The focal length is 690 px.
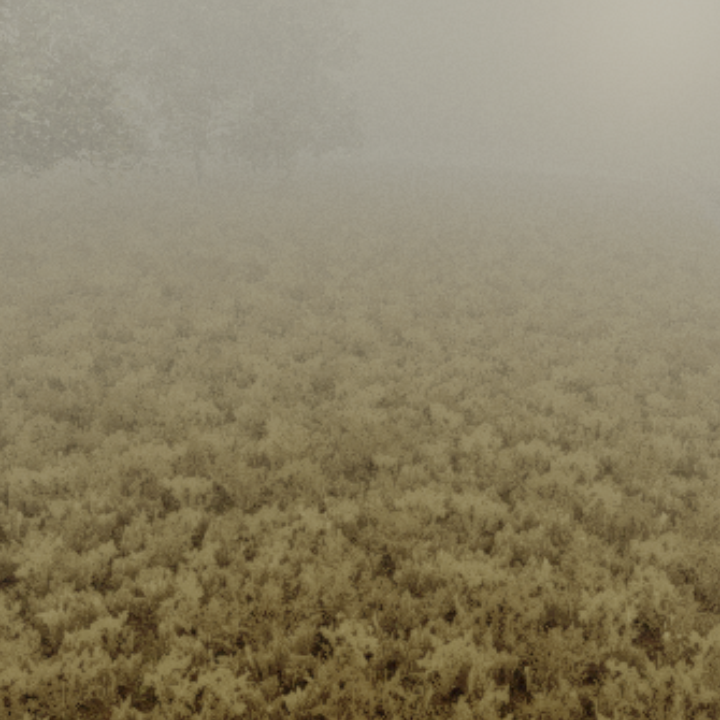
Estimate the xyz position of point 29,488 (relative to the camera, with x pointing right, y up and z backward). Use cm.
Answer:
(-394, -153, -927)

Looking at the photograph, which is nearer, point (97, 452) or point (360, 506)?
point (360, 506)

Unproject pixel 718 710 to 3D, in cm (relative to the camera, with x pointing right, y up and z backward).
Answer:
(318, -308, -580)

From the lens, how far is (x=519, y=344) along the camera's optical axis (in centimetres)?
1424

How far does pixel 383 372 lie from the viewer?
504 inches

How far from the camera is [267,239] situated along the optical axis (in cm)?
2500

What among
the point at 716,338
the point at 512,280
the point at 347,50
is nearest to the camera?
the point at 716,338

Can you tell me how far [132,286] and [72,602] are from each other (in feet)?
41.0

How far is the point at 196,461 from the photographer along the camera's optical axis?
9891mm

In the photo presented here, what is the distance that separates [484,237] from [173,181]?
779 inches

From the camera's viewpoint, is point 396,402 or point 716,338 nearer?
point 396,402

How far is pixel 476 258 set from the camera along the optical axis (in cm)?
2233

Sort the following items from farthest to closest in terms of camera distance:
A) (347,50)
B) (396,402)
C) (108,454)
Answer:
1. (347,50)
2. (396,402)
3. (108,454)

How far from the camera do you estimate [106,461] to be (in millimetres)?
9465

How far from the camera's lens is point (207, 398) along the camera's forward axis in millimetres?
11732

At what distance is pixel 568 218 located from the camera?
111 feet

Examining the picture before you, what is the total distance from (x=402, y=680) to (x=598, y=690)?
1.81 metres

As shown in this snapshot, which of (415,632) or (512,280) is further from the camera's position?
(512,280)

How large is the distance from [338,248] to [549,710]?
1890 cm

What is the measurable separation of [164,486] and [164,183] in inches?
1326

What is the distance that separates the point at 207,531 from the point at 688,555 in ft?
17.5

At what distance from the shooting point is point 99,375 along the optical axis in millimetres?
12793
